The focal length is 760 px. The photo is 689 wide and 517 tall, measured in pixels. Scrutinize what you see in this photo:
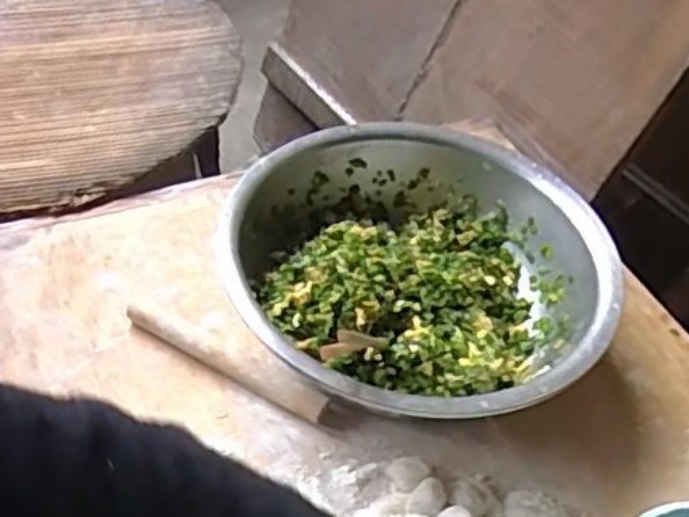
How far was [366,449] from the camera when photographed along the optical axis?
23.75 inches

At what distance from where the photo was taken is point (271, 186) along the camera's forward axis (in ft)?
2.341

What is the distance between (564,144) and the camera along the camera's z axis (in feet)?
2.962

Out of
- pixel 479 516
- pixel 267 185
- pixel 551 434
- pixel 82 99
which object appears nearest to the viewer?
pixel 479 516

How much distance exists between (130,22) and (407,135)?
1.497 ft

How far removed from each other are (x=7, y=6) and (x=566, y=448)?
865 mm

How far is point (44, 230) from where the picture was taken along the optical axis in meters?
0.724

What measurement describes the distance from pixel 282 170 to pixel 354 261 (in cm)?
12.8

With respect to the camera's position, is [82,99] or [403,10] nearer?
[82,99]

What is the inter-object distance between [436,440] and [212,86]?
51.5 centimetres

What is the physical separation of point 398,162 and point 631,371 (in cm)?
28.2

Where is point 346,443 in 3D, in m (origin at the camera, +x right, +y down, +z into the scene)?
(0.001, 0.149, 0.606)

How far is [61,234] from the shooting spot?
0.719m

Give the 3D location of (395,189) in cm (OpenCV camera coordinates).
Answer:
(4.8, -6.8, 77.5)

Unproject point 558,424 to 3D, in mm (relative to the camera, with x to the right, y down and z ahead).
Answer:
(172, 137, 641)

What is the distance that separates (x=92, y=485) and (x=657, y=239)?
3.020ft

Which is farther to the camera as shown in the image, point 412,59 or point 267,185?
point 412,59

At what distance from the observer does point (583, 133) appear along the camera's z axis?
2.899 ft

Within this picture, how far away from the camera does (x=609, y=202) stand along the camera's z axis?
1072 millimetres

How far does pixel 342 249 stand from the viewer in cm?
65.4

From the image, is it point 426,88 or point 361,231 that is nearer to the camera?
point 361,231

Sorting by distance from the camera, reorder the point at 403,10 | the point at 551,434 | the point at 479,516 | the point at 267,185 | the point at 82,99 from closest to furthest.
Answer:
1. the point at 479,516
2. the point at 551,434
3. the point at 267,185
4. the point at 82,99
5. the point at 403,10

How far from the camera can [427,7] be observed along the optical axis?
3.225ft
